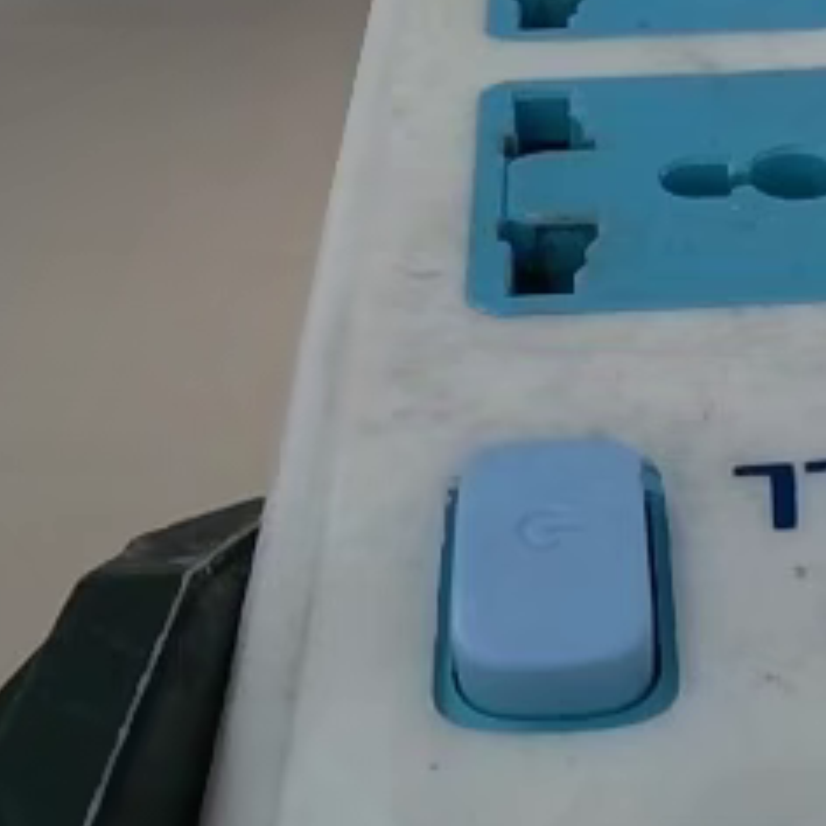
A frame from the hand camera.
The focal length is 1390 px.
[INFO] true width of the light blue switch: 0.012 meters.
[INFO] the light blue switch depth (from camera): 0.071 meters.
